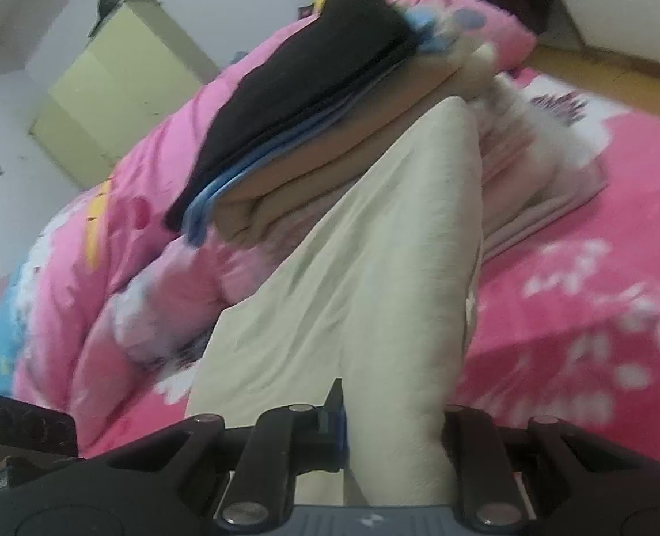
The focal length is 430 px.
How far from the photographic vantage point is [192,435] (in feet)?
0.264

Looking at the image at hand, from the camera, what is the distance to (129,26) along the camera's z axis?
192.9 centimetres

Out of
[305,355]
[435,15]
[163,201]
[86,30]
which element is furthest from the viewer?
[86,30]

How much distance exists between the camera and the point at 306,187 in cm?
30.2

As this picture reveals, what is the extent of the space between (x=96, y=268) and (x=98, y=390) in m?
0.248

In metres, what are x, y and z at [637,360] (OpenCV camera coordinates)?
(0.157, 0.046, 0.177)

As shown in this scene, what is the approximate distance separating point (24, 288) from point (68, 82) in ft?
5.965

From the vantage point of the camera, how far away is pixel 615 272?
0.222m

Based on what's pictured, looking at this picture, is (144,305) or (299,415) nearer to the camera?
(299,415)

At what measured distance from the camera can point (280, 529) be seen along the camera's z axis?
0.054 meters

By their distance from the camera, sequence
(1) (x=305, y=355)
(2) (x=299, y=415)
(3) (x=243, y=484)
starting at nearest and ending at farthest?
1. (3) (x=243, y=484)
2. (2) (x=299, y=415)
3. (1) (x=305, y=355)

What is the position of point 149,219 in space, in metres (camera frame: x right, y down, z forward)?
(-0.273, -0.075, 0.610)

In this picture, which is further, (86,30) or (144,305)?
(86,30)

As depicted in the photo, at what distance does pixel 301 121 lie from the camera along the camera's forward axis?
0.270m

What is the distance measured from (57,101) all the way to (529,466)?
285.4cm

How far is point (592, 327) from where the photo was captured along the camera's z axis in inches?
8.30

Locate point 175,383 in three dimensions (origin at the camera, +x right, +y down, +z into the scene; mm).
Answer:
(-254, 182, 653)

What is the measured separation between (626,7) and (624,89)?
0.352 metres

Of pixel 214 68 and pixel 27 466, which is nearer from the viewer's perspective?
pixel 27 466

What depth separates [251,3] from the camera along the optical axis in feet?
6.971

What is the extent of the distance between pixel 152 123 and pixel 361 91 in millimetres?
2316

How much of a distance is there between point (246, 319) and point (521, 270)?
7.43 inches

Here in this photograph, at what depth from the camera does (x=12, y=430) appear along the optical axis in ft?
0.618
